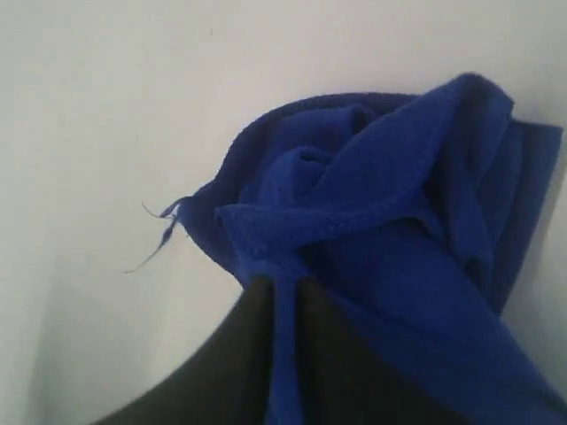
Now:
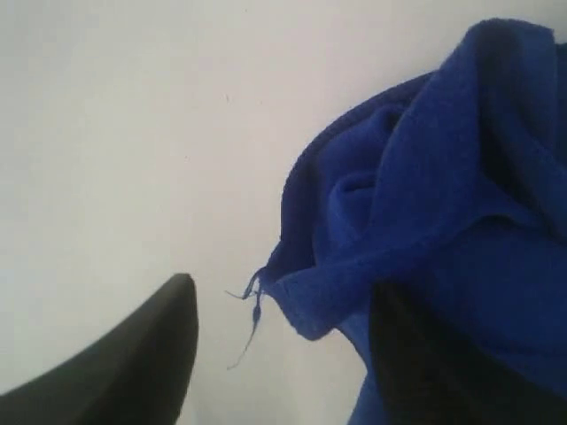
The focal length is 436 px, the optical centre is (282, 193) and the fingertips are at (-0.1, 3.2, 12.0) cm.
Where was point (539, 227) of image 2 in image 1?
[441, 238]
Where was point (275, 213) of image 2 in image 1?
[220, 154]
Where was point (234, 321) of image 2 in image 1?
[138, 236]
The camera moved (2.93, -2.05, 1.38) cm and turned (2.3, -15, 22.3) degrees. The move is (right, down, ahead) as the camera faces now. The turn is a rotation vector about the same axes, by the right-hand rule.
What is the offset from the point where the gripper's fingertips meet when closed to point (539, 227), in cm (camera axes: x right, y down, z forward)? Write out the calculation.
Same point in image 1: (441, 238)
Lens distortion: small
Without the rotation = (441, 238) rotated by (-2.3, 15, -22.3) degrees = (595, 166)
Disparity in y = 166 - 227 = -61 px
Pixels from centre = 166 - 193 = -27 px
Depth = (focal length × move down - pixels from centre × move ahead) / disparity = (436 × (-2.05) - (-27) × 1.38) / (-61) = (-893.8 - (-37.26)) / (-61) = -856.54 / (-61) = 14.0 cm
Right of the camera ≈ 8.1 cm
Down from the camera ≈ 1.1 cm
Offset = (right, down, depth) - fingertips = (8.1, 1.1, 14.0) - (-0.1, 3.2, 12.0) = (8.2, -2.1, 2.0) cm
Between the fingers? no
